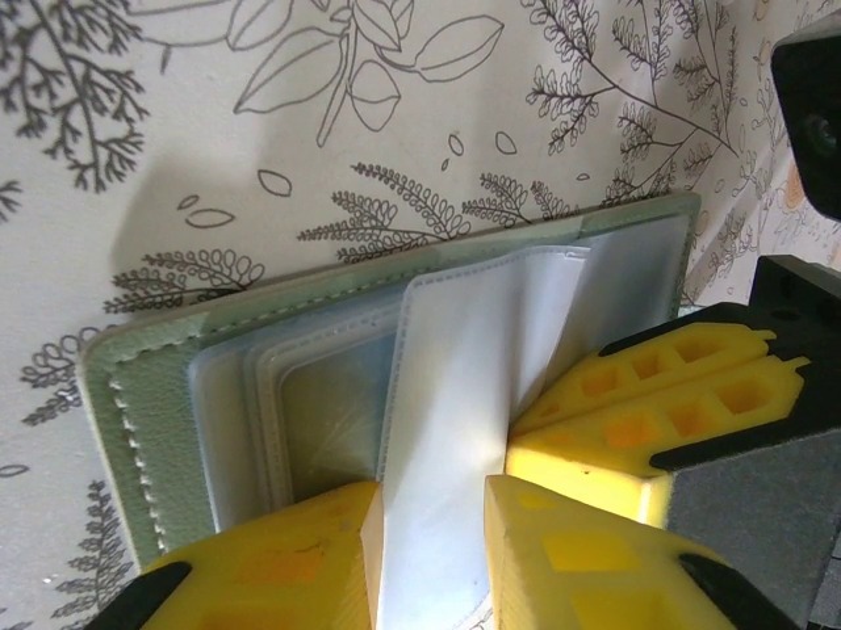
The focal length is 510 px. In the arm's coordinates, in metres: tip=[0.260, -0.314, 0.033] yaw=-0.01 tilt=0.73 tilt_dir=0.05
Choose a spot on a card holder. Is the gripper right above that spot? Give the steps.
Card holder: at (136, 394)
Where the gripper would land: (401, 476)
Error right in the image: about -0.039 m
Error up in the image: about 0.033 m
Image right, in the arm's axes = (cos(yaw), sin(yaw)) = (cos(-0.01), sin(-0.01)) = (1.000, -0.010)
Image up, in the arm's axes = (-sin(yaw), cos(yaw)) = (0.010, 1.000)
Move = error right * image right + error up * image up = -0.039 * (1.000, -0.010) + 0.033 * (0.010, 1.000) = (-0.039, 0.033) m
Goal = tip + move = (0.260, -0.314) + (-0.039, 0.033) = (0.221, -0.281) m
Distance to move = sqrt((-0.039)^2 + 0.033^2) = 0.051 m
Lined up (within 0.02 m)? 0.051 >= 0.02, so no
